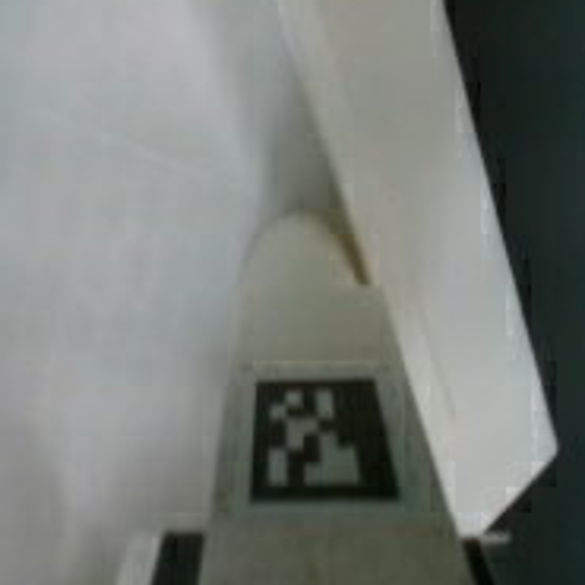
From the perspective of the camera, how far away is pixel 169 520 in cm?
14.7

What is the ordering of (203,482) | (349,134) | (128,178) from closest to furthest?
(349,134) → (128,178) → (203,482)

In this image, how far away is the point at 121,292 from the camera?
0.432 ft

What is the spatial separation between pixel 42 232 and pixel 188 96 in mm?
42

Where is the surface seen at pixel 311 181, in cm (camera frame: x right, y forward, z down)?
(0.5, 13.2, -1.6)

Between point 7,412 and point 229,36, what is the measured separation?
83 millimetres

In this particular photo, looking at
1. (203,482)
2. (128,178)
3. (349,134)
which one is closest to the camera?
(349,134)

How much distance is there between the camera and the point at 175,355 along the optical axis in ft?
0.450

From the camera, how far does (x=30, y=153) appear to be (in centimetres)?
12.2

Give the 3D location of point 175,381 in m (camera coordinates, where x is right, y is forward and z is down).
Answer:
(-0.033, 0.139, 0.014)

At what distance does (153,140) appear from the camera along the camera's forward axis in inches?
4.92

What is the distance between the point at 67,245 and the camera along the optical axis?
127 millimetres

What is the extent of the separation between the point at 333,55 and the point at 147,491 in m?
0.089

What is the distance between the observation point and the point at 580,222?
14.7cm

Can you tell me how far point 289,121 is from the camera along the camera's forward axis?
0.422ft

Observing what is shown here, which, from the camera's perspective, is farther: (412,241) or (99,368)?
(99,368)

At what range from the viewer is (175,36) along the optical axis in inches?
4.76

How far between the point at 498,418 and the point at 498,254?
0.079ft

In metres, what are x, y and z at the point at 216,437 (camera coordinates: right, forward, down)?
(-0.022, 0.144, 0.024)

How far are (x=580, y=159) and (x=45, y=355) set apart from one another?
0.150 meters

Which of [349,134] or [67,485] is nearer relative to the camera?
[349,134]

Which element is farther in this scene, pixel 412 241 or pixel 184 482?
pixel 184 482

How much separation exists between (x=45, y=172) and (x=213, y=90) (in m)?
0.043
